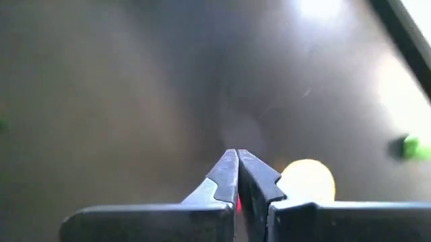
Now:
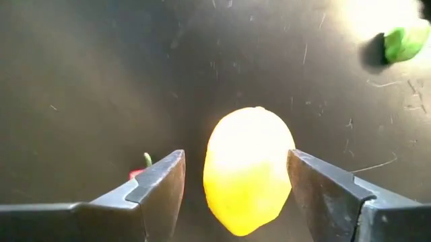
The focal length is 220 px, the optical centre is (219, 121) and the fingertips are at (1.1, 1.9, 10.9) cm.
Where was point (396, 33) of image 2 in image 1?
[413, 141]
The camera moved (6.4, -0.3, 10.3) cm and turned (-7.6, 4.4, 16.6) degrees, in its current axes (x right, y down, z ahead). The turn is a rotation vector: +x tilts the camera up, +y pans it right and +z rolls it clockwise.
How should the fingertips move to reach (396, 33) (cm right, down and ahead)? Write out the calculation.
Match in image 1: (413, 141)
Lens distortion: small, but the point shifts too little to triangulate reliably
Depth ≈ 19.2 cm
Right of the camera ≈ 15.7 cm
Down from the camera ≈ -7.9 cm
Offset = (right, down, depth) - fingertips = (15.7, -7.9, 19.2) - (1.1, 1.9, 10.9) = (14.6, -9.8, 8.3) cm
Between the fingers? no
